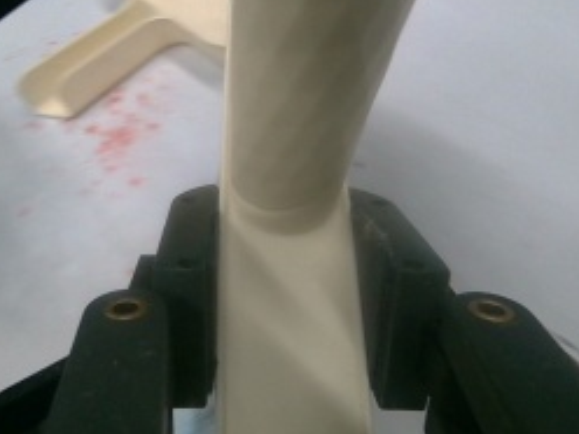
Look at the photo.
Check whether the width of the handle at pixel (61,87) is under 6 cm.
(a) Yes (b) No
(a) Yes
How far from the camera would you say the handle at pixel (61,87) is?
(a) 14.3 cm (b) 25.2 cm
(b) 25.2 cm
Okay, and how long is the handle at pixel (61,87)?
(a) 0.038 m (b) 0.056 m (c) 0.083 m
(c) 0.083 m
